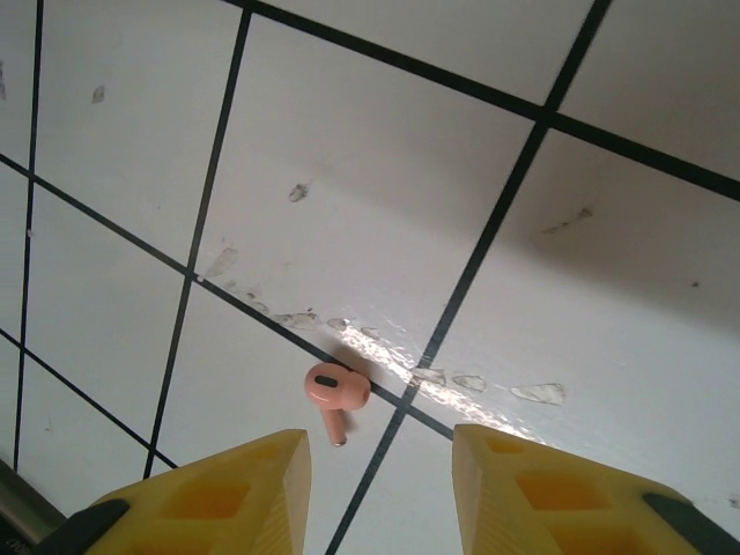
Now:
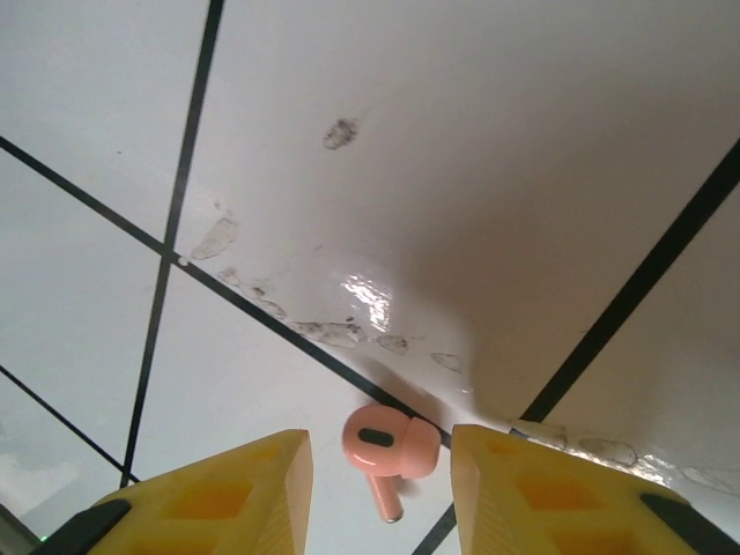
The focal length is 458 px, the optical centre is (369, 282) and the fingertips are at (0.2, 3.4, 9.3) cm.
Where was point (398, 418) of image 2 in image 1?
[341, 370]
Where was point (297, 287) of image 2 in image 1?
[276, 290]
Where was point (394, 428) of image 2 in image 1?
[338, 376]
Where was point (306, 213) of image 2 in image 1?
[280, 242]
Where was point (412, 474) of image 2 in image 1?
[349, 407]
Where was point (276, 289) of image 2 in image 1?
[262, 293]
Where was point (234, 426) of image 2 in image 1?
[234, 397]
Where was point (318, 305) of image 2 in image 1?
[289, 302]
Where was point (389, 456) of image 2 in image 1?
[334, 394]
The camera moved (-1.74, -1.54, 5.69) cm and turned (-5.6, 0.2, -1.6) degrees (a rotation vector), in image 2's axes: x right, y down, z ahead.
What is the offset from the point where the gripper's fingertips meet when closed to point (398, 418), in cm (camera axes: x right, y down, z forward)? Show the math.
Same point in image 1: (341, 370)
Lens distortion: small
With the camera's turn undone = (341, 370) rotated by (5.6, -0.2, 1.6) degrees = (338, 323)
Disparity in y = 323 − 418 = -95 px
Pixels from centre = 323 − 282 = 41 px
Depth = (focal length × move down − pixels from centre × move ahead) ÷ disparity = (458 × (-1.54) − 41 × 5.69) ÷ (-95) = (-705.32 − 233.29) ÷ (-95) = -938.61 ÷ (-95) = 9.9 cm
Right of the camera = (x − centre x) × depth ÷ focal length = (398 − 369) × 9.9 ÷ 458 = 0.6 cm
Down from the camera = (y − centre y) × depth ÷ focal length = (418 − 282) × 9.9 ÷ 458 = 2.9 cm
From the fingertips = (right, down, depth) − fingertips = (0.6, 2.9, 9.9) − (0.2, 3.4, 9.3) = (0.4, -0.5, 0.6) cm
Between the fingers? maybe
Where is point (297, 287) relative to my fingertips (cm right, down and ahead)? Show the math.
Same point in image 1: (276, 290)
Lens distortion: small
With the camera's turn undone = (276, 290) rotated by (5.6, -0.2, 1.6) degrees = (274, 243)
Disparity in y = 243 − 287 = -44 px
Pixels from centre = 243 − 282 = -39 px
Depth = (focal length × move down − pixels from centre × move ahead) ÷ disparity = (458 × (-1.54) − (-39) × 5.69) ÷ (-44) = (-705.32 − (-221.91)) ÷ (-44) = -483.41 ÷ (-44) = 11.0 cm
Right of the camera = (x − centre x) × depth ÷ focal length = (297 − 369) × 11.0 ÷ 458 = -1.7 cm
Down from the camera = (y − centre y) × depth ÷ focal length = (287 − 282) × 11.0 ÷ 458 = 0.1 cm
From the fingertips = (right, down, depth) − fingertips = (-1.7, 0.1, 11.0) − (0.2, 3.4, 9.3) = (-1.9, -3.3, 1.7) cm
Between the fingers? no
